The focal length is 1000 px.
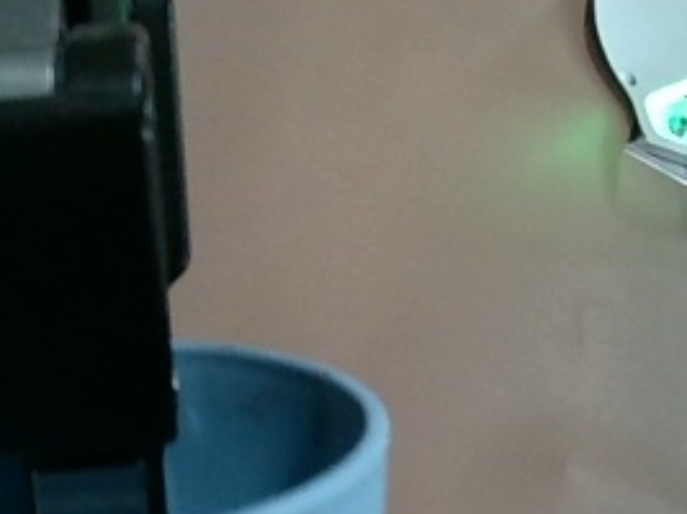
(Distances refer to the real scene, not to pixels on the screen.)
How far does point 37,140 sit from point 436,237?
0.539 metres

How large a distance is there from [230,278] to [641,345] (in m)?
0.319

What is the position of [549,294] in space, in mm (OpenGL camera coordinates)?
(133, -26, -682)

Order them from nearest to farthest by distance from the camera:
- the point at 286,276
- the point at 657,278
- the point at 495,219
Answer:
the point at 286,276 → the point at 495,219 → the point at 657,278

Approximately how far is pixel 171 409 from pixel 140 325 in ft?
0.053

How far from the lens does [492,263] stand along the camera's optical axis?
0.662m

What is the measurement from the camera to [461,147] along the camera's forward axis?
0.674m

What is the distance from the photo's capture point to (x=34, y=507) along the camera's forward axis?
0.472 ft

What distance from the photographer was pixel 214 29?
591 mm

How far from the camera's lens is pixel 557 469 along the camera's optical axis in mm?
648

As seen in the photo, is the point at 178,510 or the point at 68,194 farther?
the point at 178,510

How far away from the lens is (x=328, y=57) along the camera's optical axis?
0.632 metres

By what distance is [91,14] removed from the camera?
134 millimetres

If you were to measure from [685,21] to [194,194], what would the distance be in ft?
1.240

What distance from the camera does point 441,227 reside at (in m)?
0.647

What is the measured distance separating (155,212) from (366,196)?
1.655 feet

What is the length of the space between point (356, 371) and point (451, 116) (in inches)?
7.56

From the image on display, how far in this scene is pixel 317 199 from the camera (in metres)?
0.600

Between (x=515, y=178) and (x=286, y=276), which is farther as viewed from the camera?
(x=515, y=178)

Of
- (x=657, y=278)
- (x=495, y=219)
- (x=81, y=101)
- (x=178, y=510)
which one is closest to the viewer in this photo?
(x=81, y=101)

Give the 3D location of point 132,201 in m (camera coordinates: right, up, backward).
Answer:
(-0.025, 0.006, -0.116)

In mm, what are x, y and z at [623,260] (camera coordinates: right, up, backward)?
(192, -4, -730)

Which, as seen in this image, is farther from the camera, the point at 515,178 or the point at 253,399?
the point at 515,178
